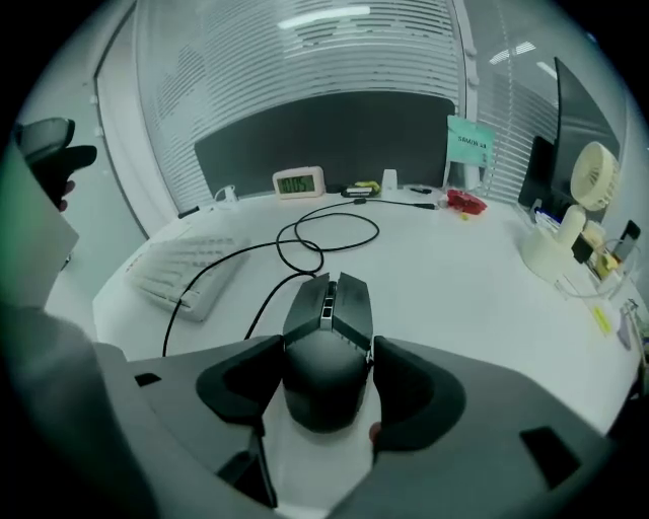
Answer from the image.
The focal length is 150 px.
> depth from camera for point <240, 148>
0.387 meters.
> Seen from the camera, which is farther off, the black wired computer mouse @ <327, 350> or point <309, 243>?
Point <309, 243>.
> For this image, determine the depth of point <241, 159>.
0.413 meters.
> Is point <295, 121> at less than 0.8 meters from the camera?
Yes.
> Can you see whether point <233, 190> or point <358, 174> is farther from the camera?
Point <233, 190>.
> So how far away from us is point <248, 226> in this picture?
0.323 meters.
